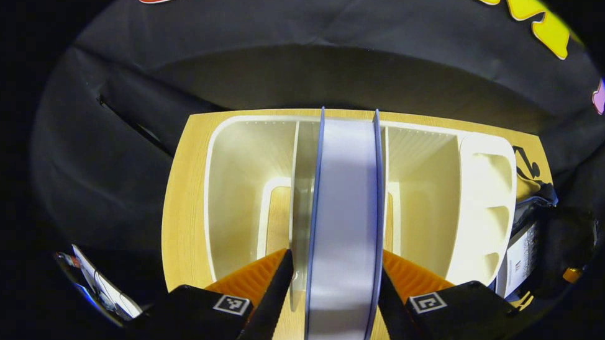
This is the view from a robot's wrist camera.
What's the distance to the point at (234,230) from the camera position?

214 millimeters

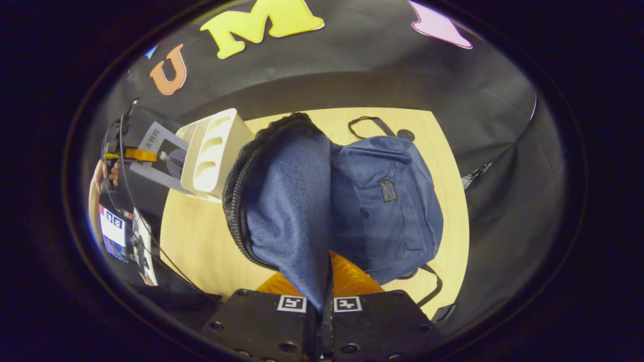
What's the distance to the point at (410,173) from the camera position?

342 millimeters

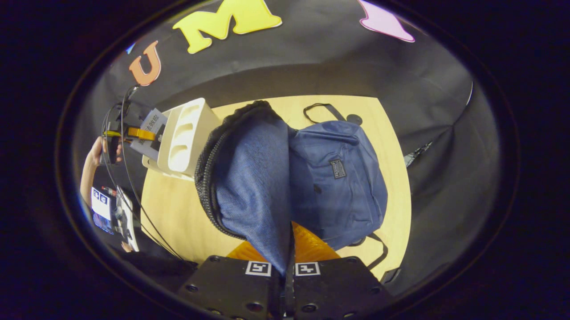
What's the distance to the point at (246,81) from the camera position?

433 millimeters

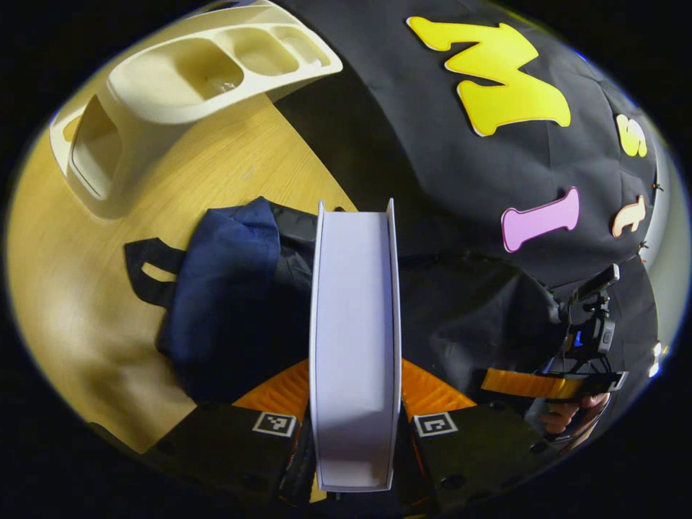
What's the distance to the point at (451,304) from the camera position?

168 millimeters

